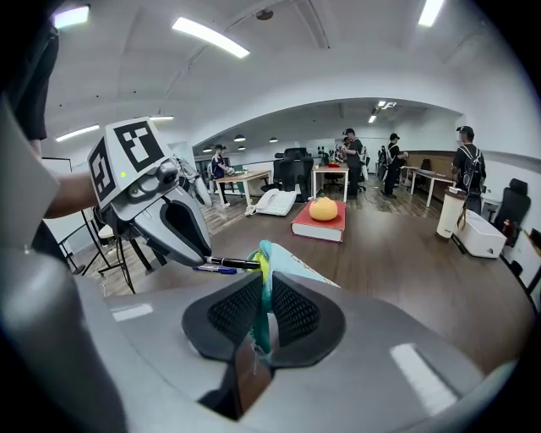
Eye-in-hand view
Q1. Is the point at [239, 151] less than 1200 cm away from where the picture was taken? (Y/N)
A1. Y

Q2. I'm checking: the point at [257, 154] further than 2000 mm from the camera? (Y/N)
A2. Y

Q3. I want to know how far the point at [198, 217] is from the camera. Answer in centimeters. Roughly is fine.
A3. about 18 cm

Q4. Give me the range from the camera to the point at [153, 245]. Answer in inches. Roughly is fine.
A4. about 5 in

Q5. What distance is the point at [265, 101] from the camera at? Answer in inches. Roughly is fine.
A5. about 99 in

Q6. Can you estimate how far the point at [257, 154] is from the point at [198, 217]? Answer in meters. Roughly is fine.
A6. about 5.64 m

